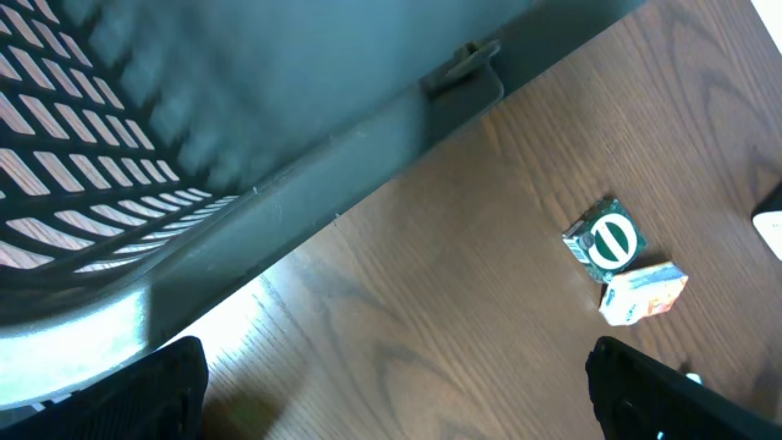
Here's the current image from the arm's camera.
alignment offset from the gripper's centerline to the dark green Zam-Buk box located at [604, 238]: 212mm to the right and 119mm down
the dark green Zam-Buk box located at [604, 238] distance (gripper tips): 370mm
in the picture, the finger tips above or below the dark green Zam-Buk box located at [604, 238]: below
